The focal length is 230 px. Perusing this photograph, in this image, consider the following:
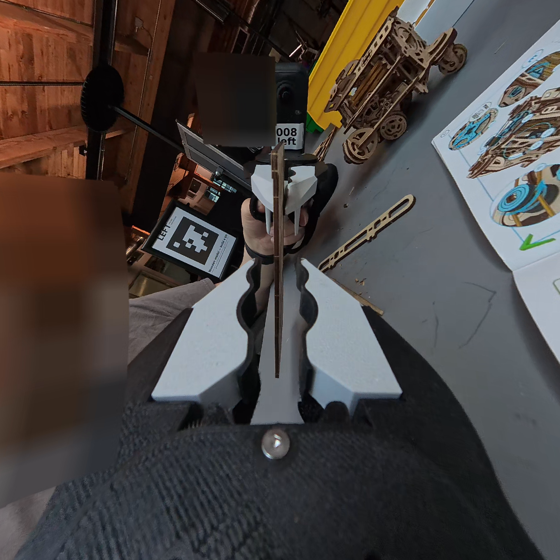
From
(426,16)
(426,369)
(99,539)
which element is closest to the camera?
(99,539)

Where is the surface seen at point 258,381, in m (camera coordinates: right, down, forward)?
(-0.027, 0.131, 0.303)

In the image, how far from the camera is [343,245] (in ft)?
0.848

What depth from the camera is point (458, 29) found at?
250 mm

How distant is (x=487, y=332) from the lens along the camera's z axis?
10.6 centimetres

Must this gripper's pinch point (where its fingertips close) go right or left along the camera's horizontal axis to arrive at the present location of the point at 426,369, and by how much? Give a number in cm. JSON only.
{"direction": "right", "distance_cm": 4.5}

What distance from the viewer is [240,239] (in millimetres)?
1016

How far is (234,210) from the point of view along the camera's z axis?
1.452 meters

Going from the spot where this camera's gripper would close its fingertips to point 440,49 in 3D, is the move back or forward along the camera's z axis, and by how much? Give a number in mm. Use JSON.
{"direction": "forward", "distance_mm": 48}

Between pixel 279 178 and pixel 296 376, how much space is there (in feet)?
0.602

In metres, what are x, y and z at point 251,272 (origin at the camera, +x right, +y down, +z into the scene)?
(-0.015, -0.004, 0.119)

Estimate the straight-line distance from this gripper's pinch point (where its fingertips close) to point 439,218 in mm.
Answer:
115

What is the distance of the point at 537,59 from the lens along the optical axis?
0.144 metres

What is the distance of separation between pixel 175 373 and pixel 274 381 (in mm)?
218

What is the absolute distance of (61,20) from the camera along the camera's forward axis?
261.2 cm

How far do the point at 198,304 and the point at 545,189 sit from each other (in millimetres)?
159

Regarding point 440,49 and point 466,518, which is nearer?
point 466,518

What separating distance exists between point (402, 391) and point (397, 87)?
11.25 inches

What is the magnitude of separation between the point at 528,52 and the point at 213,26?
18.688ft

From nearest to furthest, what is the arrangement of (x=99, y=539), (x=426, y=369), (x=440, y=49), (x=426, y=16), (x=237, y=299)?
(x=99, y=539) → (x=426, y=369) → (x=237, y=299) → (x=440, y=49) → (x=426, y=16)

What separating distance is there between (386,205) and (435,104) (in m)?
0.108

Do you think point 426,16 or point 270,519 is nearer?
point 270,519

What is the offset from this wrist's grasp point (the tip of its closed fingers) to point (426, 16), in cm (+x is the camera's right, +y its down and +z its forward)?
(16.5, -27.9, 10.8)

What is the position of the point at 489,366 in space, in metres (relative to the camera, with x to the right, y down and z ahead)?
(0.090, 0.037, 0.100)

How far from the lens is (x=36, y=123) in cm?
296.8

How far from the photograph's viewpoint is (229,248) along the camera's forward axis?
98.1cm

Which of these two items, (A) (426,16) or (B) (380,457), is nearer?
(B) (380,457)
